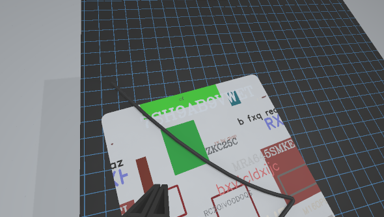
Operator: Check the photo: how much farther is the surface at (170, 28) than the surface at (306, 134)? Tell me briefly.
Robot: Around 2.4 inches deeper.
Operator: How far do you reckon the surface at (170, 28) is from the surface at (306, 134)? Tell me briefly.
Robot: approx 14.5 inches
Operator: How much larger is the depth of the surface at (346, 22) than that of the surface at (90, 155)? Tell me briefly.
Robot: The surface at (346, 22) is 8.9 inches farther back.
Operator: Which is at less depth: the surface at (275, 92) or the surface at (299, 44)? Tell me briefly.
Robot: Looks like the surface at (275, 92).
